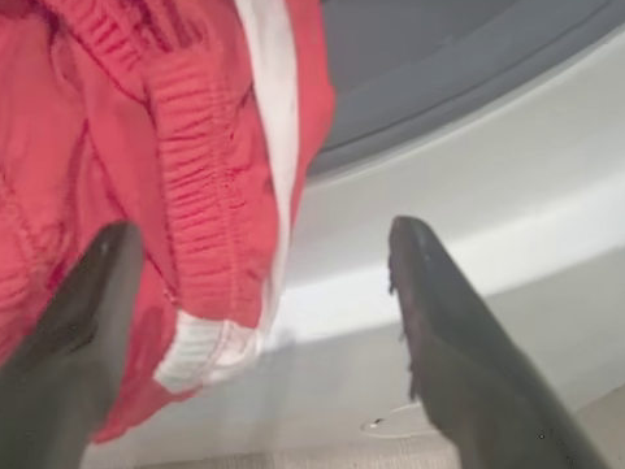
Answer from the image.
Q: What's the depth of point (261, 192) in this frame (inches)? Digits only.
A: 6.8
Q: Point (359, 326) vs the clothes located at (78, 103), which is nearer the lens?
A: clothes located at (78, 103)
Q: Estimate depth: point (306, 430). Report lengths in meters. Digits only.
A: 0.399
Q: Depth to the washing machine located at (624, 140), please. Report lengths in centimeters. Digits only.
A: 20.7
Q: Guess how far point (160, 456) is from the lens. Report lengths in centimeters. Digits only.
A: 41.9
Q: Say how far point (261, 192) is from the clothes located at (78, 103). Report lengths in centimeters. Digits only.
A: 5.5
